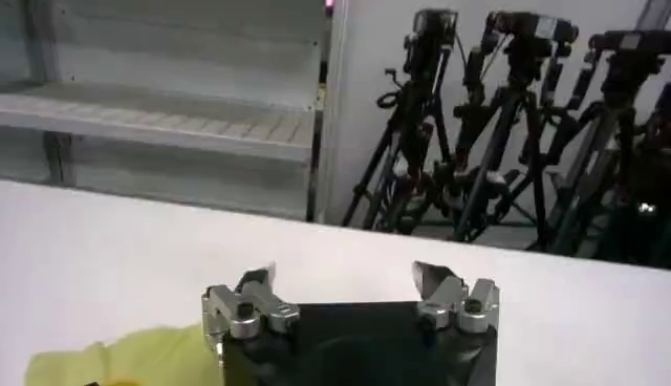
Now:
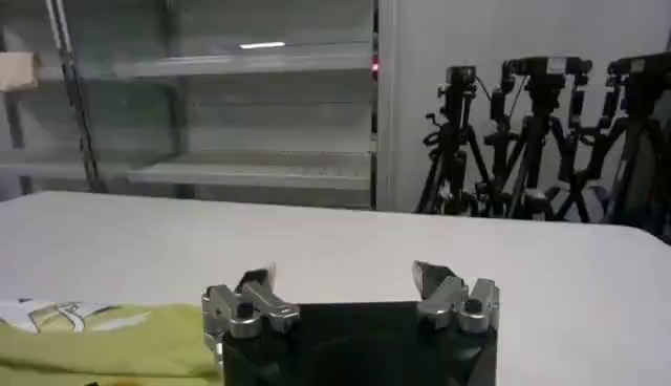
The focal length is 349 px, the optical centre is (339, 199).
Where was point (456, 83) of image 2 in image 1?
[430, 33]
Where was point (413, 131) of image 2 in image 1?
[366, 89]
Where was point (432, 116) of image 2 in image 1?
[393, 72]
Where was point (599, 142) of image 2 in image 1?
[564, 124]
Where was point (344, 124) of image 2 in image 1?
[280, 68]
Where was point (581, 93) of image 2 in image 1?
[560, 67]
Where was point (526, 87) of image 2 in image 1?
[506, 50]
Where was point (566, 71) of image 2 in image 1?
[554, 37]
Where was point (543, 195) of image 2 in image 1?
[503, 179]
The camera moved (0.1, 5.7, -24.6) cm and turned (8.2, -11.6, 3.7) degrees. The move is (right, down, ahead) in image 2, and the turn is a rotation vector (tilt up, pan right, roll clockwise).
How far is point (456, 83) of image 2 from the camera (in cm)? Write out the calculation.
Same point in image 1: (430, 33)
Lens distortion: small
With the camera's turn undone = (430, 33) rotated by (-8.2, 11.6, -3.7) degrees = (493, 74)
Shift in x = 493 − 456 = 37 px
Pixels from centre = 493 − 339 = 154 px
Depth = (focal length × move right − pixels from centre × move ahead) / shift = (349 × 0.1 − 154 × (-24.6)) / 37 = (34.9 − (-3788.4)) / 37 = 3823.3 / 37 = 103.3 cm
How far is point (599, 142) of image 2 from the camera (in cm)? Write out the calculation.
Same point in image 1: (564, 124)
Lens distortion: small
With the camera's turn undone = (564, 124) rotated by (-8.2, 11.6, -3.7) degrees = (668, 148)
Shift in x = 668 − 599 = 69 px
Pixels from centre = 668 − 339 = 329 px
Depth = (focal length × move right − pixels from centre × move ahead) / shift = (349 × 0.1 − 329 × (-24.6)) / 69 = (34.9 − (-8093.4)) / 69 = 8128.3 / 69 = 117.8 cm
